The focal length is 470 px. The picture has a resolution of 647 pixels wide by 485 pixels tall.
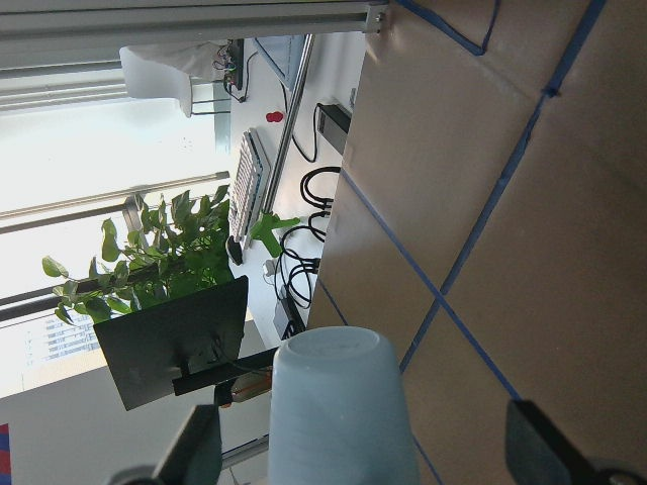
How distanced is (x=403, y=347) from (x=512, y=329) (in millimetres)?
207

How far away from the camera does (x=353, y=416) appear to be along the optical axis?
7.60 inches

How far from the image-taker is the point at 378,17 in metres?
0.48

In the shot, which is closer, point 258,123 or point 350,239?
point 350,239

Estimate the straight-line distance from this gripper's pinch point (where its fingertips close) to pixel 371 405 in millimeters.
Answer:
38

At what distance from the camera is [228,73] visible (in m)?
1.17

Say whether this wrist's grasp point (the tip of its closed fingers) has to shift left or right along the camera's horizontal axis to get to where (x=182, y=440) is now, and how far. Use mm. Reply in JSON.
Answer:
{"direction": "left", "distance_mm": 49}

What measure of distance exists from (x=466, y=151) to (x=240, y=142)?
954 millimetres

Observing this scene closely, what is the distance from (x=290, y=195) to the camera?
1.05 meters

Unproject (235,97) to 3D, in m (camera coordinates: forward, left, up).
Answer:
(1.221, 0.235, 0.377)

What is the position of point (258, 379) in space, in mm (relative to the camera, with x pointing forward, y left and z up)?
(1381, 198, -402)

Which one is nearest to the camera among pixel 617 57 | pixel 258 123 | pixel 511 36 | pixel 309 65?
pixel 617 57

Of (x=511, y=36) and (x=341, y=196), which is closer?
(x=511, y=36)

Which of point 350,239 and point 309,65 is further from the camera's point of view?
point 309,65

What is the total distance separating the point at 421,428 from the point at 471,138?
1.333ft

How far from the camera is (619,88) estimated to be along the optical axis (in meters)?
0.30

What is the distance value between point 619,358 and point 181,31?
435 mm

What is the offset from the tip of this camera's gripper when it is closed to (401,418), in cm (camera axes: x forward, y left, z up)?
(4.7, -2.2, -2.0)

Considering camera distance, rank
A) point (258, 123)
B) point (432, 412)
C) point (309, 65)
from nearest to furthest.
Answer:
point (432, 412), point (309, 65), point (258, 123)

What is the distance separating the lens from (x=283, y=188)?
3.544 ft

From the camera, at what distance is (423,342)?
0.58 m

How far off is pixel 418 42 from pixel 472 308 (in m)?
0.27

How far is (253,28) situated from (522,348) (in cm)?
38.2

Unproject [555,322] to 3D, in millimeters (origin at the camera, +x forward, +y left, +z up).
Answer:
(392, -192, -67)

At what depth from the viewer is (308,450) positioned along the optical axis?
0.20 metres

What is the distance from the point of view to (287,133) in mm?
821

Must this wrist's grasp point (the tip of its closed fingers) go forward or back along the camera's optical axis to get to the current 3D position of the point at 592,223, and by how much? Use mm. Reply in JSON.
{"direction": "forward", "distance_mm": 181}
